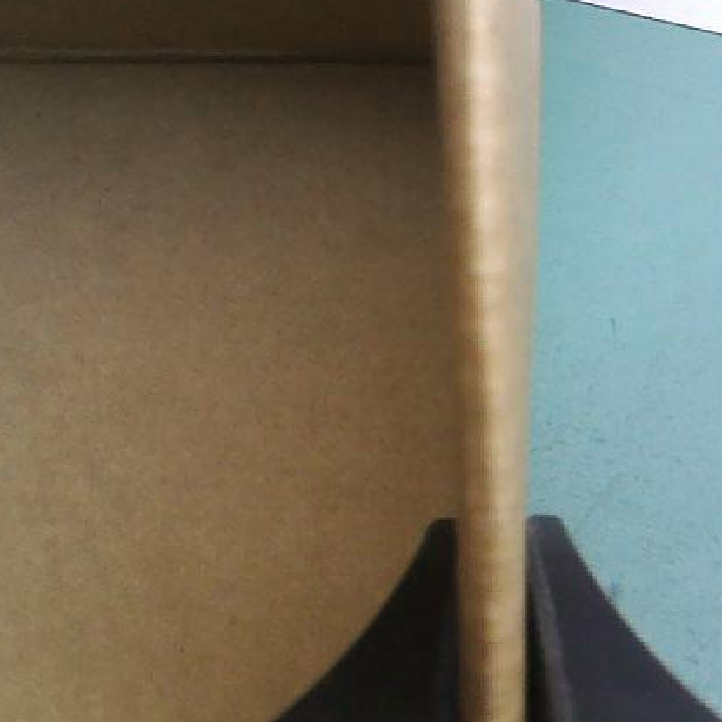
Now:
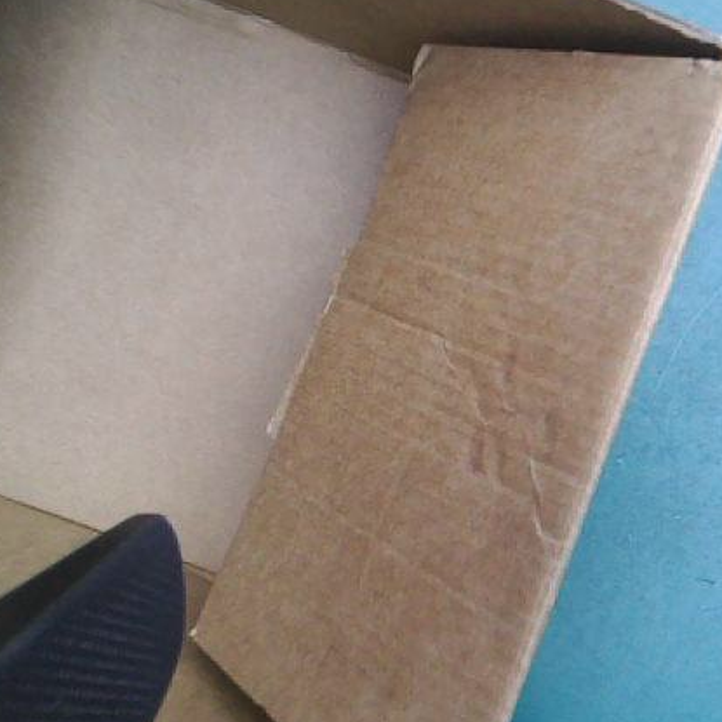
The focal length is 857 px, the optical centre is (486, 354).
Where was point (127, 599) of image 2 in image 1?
on the gripper
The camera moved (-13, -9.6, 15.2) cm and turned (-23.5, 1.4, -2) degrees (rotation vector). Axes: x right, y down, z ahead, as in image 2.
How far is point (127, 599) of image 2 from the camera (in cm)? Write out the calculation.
In image 1: it moves with the camera, so can't triangulate
Depth by eye ≈ 10.5 cm
